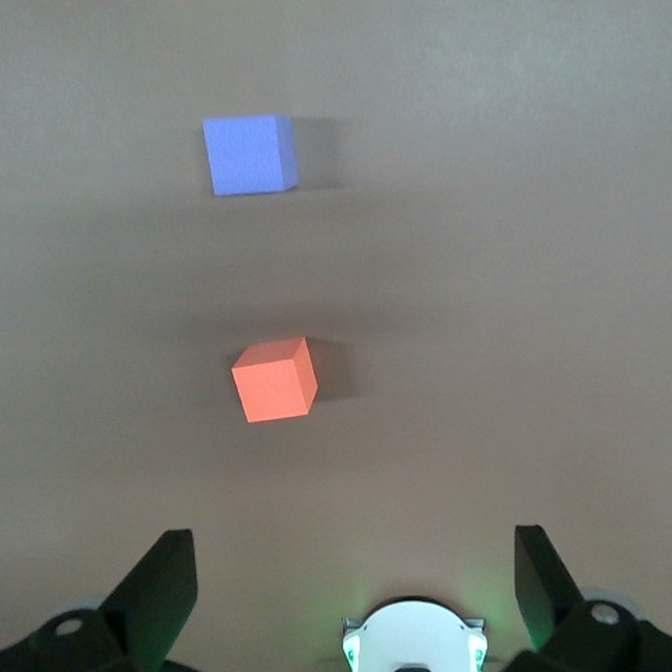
The orange block seen at x=273, y=374, left of the hand or right of it?
Going by the photo, left.
Robot: what's my move to the blue block seen at x=249, y=147 in my own frame, on all axes?
101 mm to the left, 182 mm up and 300 mm forward, gripper frame.
In the direction the gripper is pointing, how far off is the orange block seen at x=273, y=374?
Around 354 mm forward.
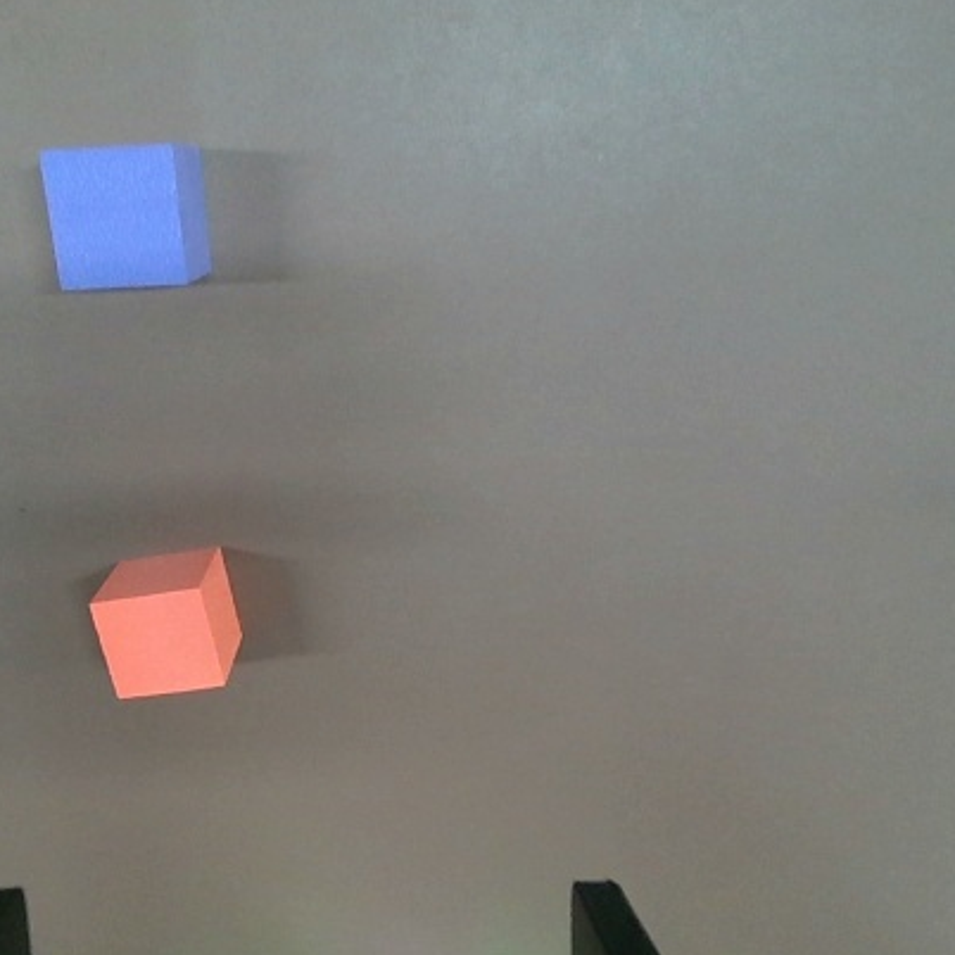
The orange block seen at x=162, y=609, left of the hand or right of it?
Going by the photo, left.
Robot: what's my move to the blue block seen at x=127, y=205 in my own frame, on all axes?
91 mm to the left, 190 mm up and 267 mm forward, gripper frame.
In the direction the gripper is pointing, how far off is the orange block seen at x=162, y=609?
Around 327 mm forward.
